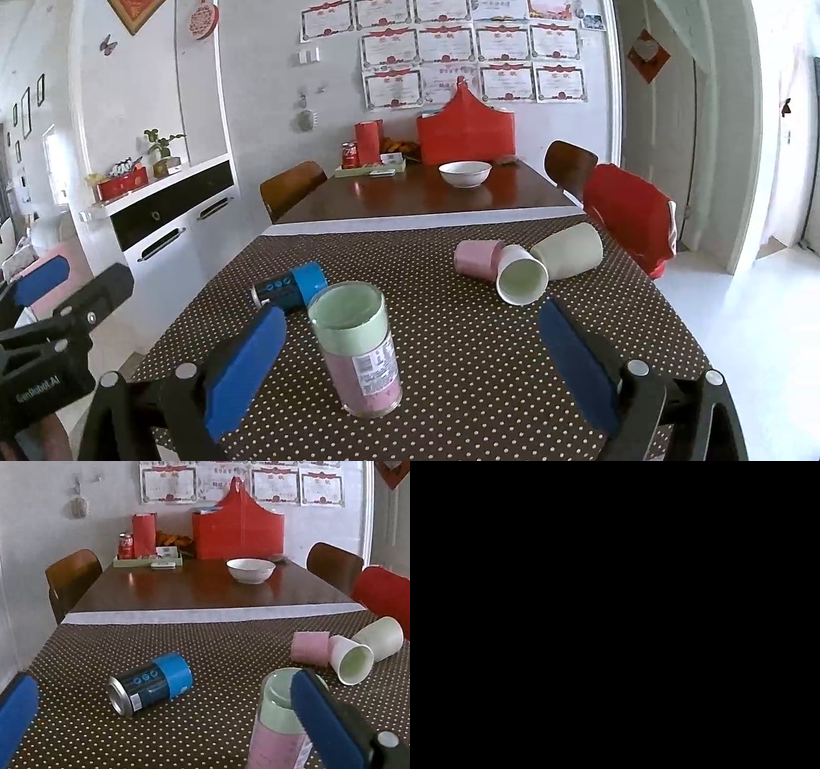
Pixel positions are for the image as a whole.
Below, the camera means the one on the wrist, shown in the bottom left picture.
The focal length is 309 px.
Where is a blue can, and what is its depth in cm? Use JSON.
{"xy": [153, 690], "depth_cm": 41.7}
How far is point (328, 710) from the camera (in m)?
0.080
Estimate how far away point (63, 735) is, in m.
0.383
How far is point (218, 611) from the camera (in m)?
0.800
